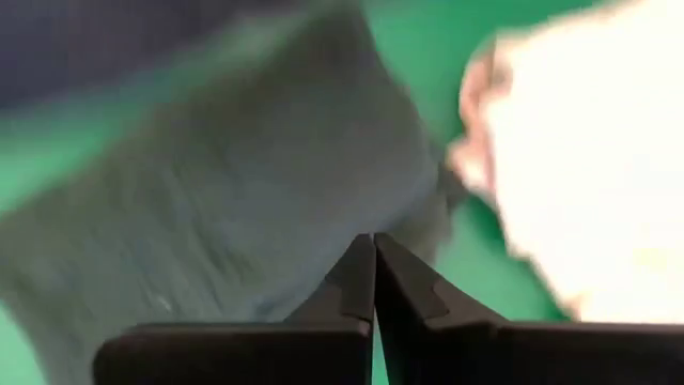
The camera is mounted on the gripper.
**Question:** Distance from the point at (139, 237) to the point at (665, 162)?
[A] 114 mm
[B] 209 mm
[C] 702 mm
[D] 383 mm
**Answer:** D

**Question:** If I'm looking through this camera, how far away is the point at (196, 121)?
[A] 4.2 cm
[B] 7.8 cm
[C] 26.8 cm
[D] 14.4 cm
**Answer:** C

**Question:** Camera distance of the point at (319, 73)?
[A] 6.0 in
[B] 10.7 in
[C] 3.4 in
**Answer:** B

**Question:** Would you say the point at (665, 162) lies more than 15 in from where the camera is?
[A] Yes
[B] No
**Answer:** B

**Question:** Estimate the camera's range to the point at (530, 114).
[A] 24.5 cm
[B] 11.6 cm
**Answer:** A

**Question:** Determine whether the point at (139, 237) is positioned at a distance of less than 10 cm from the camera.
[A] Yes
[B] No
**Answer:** B

